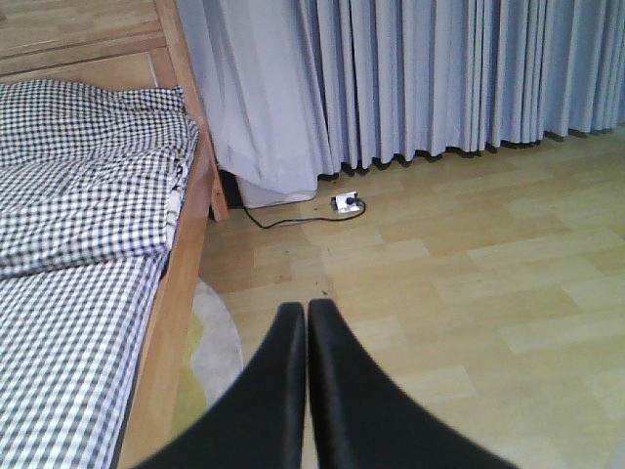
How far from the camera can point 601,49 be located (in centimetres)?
210.5

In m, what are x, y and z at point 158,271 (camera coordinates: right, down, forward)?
(-0.313, 0.125, 1.060)

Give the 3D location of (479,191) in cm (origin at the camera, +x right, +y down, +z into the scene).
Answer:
(73.6, -9.4, 201.3)

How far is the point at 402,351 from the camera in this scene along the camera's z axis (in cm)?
132.6

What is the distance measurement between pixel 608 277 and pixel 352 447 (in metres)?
1.682

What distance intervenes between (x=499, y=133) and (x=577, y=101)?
0.379 meters

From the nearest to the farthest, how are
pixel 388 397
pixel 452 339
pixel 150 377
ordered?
pixel 388 397, pixel 150 377, pixel 452 339

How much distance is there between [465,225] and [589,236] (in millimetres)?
397

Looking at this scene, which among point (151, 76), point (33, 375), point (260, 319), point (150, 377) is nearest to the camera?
point (33, 375)

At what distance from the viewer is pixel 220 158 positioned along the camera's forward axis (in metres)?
1.977

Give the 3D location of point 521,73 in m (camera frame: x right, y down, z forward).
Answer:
(0.951, -0.607, 2.113)

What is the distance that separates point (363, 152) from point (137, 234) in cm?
139.1

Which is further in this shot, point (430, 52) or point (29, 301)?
point (430, 52)

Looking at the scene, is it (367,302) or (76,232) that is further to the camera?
(367,302)

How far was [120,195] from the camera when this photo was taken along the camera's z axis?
1105 mm

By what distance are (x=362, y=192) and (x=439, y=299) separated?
2.528 feet

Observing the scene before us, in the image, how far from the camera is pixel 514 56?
2.099 meters

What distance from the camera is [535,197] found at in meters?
1.904

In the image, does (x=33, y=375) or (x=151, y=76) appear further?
(x=151, y=76)

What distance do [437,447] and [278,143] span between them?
197.6 centimetres

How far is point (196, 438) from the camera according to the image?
0.065 metres

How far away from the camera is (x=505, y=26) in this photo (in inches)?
79.60

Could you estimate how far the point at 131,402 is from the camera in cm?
79.2
